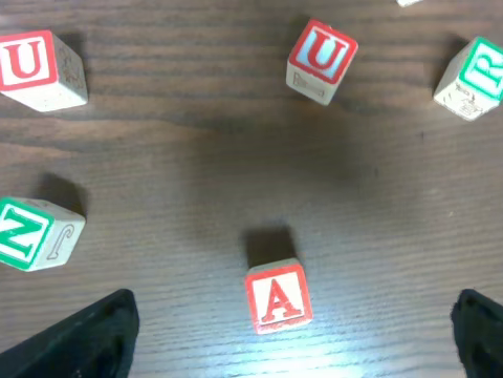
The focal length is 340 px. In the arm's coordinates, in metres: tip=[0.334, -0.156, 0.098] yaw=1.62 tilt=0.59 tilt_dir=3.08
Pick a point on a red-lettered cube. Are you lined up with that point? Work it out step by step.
Red-lettered cube: pixel (279, 294)
Going straight down, the gripper lands at: (277, 276)
Gap right in the picture ~ 0.001 m
Gap up in the picture ~ -0.008 m
Picture right, in the arm's axes = (cos(yaw), sin(yaw)) = (cos(1.62), sin(1.62)) = (-0.049, 0.999)
Picture up, in the arm's axes = (-sin(yaw), cos(yaw)) = (-0.999, -0.049)
Move = gap right * picture right + gap up * picture up = 0.001 * (-0.049, 0.999) + (-0.008) * (-0.999, -0.049) = (0.008, 0.001) m
New position = tip + move = (0.334, -0.156) + (0.008, 0.001) = (0.342, -0.155) m
Distance to move = sqrt(0.008**2 + 0.001**2) = 0.008 m
Lined up (within 0.02 m)? 0.008 < 0.02, so yes
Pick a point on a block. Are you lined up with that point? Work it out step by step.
Block: pixel (39, 67)
Going straight down, the gripper lands at: (277, 276)
Gap right in the picture ~ -0.126 m
Gap up in the picture ~ 0.105 m
Picture right, in the arm's axes = (cos(yaw), sin(yaw)) = (cos(1.62), sin(1.62)) = (-0.049, 0.999)
Picture up, in the arm's axes = (-sin(yaw), cos(yaw)) = (-0.999, -0.049)
Move = gap right * picture right + gap up * picture up = -0.126 * (-0.049, 0.999) + 0.105 * (-0.999, -0.049) = (-0.099, -0.131) m
New position = tip + move = (0.334, -0.156) + (-0.099, -0.131) = (0.235, -0.287) m
Distance to move = sqrt((-0.099)**2 + (-0.131)**2) = 0.164 m
Lined up (within 0.02 m)? 0.164 >= 0.02, so no
